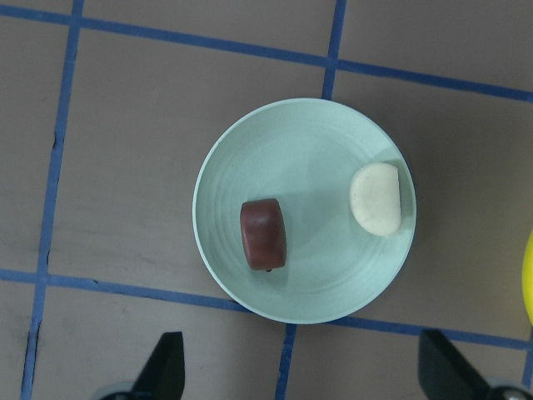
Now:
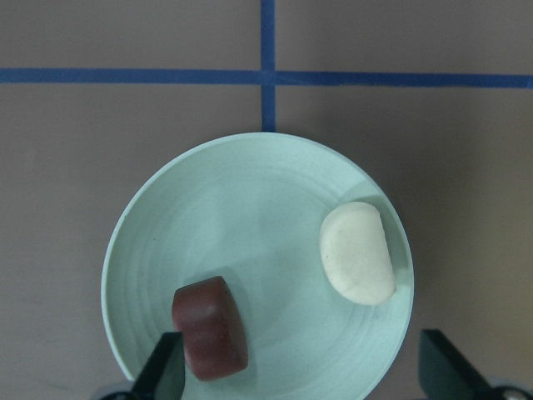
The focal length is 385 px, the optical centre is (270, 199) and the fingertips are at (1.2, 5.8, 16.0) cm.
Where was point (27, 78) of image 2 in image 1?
[163, 37]
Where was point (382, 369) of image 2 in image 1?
[381, 287]
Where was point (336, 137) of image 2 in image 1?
[375, 114]
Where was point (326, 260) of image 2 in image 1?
[354, 197]
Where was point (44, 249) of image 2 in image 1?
[154, 160]
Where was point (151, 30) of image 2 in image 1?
[256, 16]
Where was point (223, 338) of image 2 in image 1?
[273, 239]
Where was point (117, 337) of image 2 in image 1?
[199, 227]
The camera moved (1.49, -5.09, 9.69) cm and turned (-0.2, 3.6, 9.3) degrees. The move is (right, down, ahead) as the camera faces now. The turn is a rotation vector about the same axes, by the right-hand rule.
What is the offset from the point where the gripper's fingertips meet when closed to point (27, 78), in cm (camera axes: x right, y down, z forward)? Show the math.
In image 1: (163, 37)
Lens distortion: small
With the camera's turn undone = (163, 37) rotated by (0.2, -3.6, -9.3) degrees = (111, 54)
Parallax in x = 111 - 27 = 84 px
Pixels from centre = 111 - 270 = -159 px
Depth = (focal length * move right - pixels from centre * move ahead) / parallax = (385 * 1.49 - (-159) * 9.69) / 84 = (573.65 - (-1540.71)) / 84 = 2114.36 / 84 = 25.2 cm
Right of the camera = (x - centre x) * depth / focal length = (27 - 270) * 25.2 / 385 = -15.9 cm
Down from the camera = (y - centre y) * depth / focal length = (78 - 199) * 25.2 / 385 = -7.9 cm
Offset = (right, down, depth) - fingertips = (-15.9, -7.9, 25.2) - (1.2, 5.8, 16.0) = (-17.1, -13.7, 9.2) cm
Between the fingers? no
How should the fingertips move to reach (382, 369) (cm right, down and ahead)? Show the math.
In image 1: (381, 287)
Lens distortion: small
With the camera's turn undone = (381, 287) rotated by (0.2, -3.6, -9.3) degrees = (368, 267)
Parallax in y = 267 - 369 = -102 px
Pixels from centre = 267 - 199 = 68 px
Depth = (focal length * move down - pixels from centre * move ahead) / parallax = (385 * (-5.09) - 68 * 9.69) / (-102) = (-1959.65 - 658.92) / (-102) = -2618.57 / (-102) = 25.7 cm
Right of the camera = (x - centre x) * depth / focal length = (382 - 270) * 25.7 / 385 = 7.5 cm
Down from the camera = (y - centre y) * depth / focal length = (369 - 199) * 25.7 / 385 = 11.3 cm
Offset = (right, down, depth) - fingertips = (7.5, 11.3, 25.7) - (1.2, 5.8, 16.0) = (6.3, 5.5, 9.7) cm
Between the fingers? no
